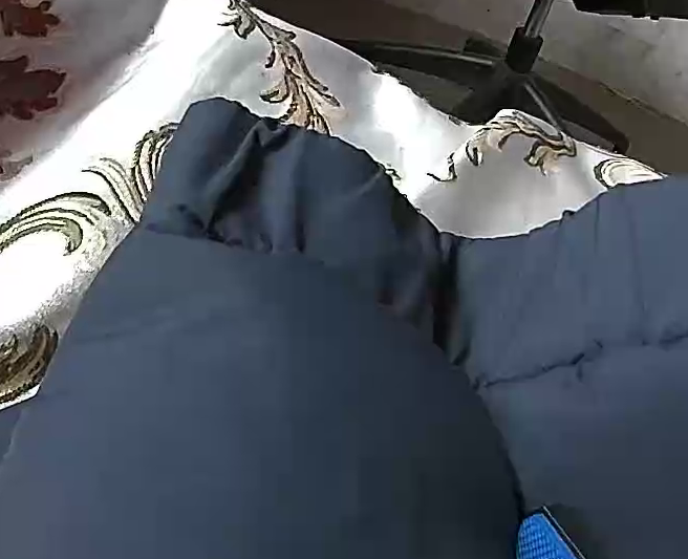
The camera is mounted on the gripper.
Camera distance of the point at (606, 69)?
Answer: Approximately 160.6 cm.
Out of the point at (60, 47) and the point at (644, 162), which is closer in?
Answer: The point at (60, 47) is closer to the camera.
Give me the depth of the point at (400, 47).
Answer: Roughly 109.9 cm.
